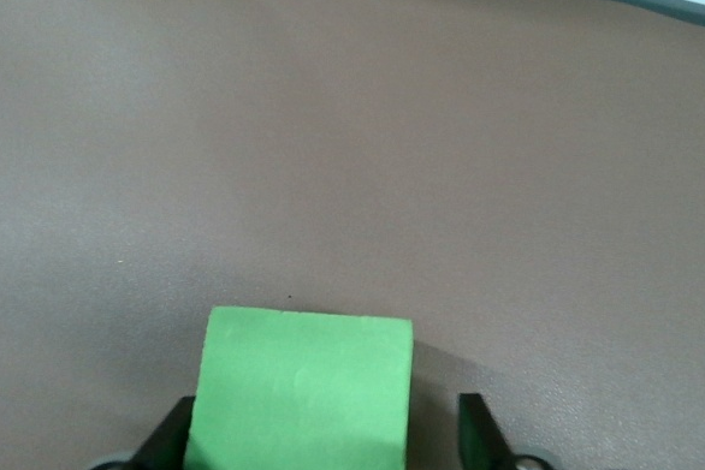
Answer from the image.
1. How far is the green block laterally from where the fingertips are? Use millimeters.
left 7mm
